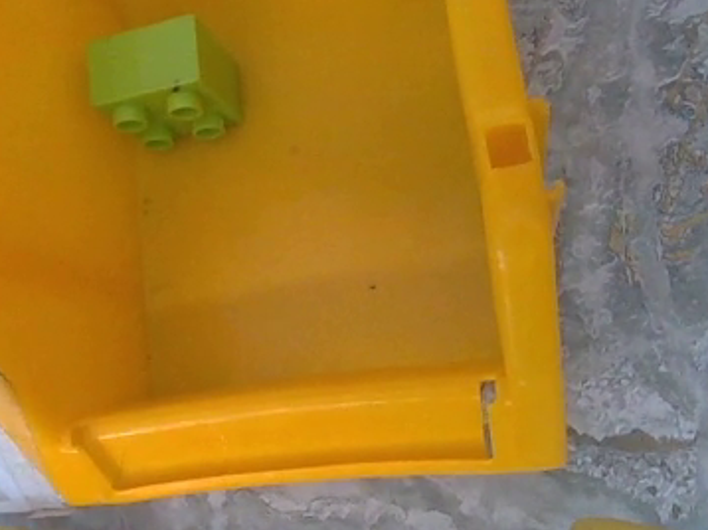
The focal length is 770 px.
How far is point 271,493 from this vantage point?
0.21 metres

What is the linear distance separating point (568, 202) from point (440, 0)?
6.6 centimetres

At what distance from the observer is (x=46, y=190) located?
182 millimetres

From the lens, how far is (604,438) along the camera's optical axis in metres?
0.19

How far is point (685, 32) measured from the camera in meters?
0.20

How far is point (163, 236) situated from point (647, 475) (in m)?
0.14

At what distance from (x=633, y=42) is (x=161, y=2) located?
0.14 m

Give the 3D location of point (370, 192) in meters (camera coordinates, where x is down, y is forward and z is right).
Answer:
(-0.020, 0.212, 0.004)

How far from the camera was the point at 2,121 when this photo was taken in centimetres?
16.9

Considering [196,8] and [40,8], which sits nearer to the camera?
[40,8]

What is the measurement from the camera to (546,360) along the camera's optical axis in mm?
144

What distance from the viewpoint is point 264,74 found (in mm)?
224

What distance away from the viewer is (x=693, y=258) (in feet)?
0.64

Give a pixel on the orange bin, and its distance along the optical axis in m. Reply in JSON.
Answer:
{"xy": [513, 250], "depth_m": 0.129}

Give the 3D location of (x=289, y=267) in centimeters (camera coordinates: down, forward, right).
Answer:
(0.1, 21.4, -1.8)

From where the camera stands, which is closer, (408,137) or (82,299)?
(82,299)

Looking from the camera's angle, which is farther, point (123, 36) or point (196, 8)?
point (196, 8)
